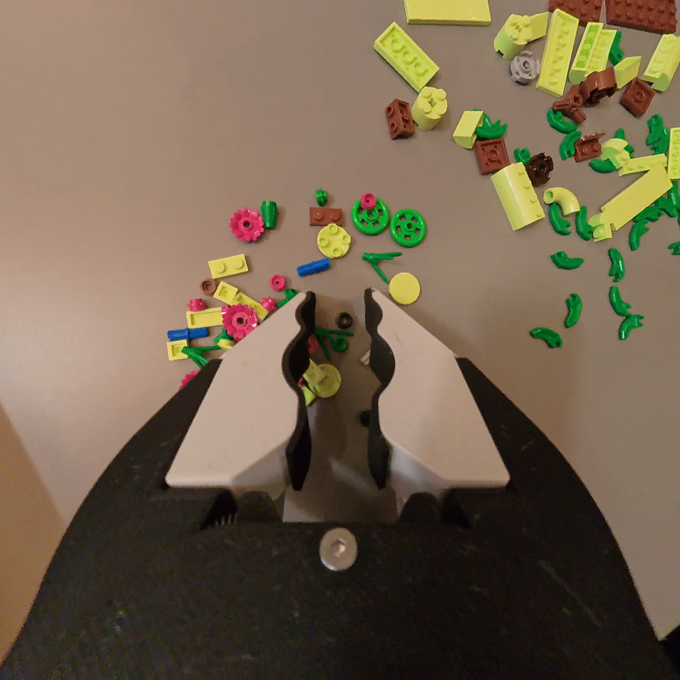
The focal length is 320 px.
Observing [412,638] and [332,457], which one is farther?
[332,457]

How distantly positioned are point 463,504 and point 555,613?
1.9cm

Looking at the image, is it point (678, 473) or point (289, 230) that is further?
point (678, 473)

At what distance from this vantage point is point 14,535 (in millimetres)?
133

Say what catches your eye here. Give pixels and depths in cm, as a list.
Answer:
- lime round plate (325, 379): 15.3 cm
- flat lime disc (404, 288): 15.9 cm
- grey bench (127, 113): 14.0 cm
- blue pin (312, 267): 14.9 cm

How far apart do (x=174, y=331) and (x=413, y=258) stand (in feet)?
0.388

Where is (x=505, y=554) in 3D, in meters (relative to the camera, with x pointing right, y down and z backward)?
(0.026, 0.033, -0.050)

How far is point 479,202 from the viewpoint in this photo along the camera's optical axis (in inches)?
6.70

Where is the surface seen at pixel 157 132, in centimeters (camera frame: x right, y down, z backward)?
(-8.2, -9.4, -14.3)

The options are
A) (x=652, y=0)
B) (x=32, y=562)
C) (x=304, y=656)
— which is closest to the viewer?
(x=304, y=656)

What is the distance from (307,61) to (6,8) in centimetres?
12.6

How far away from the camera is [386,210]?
15.7cm

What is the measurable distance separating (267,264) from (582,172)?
188 mm

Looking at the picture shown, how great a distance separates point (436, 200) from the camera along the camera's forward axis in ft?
0.544

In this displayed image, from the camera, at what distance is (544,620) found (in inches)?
1.74

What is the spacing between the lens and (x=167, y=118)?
0.143 metres

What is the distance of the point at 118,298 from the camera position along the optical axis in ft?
0.459

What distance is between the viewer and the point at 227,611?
0.148 ft
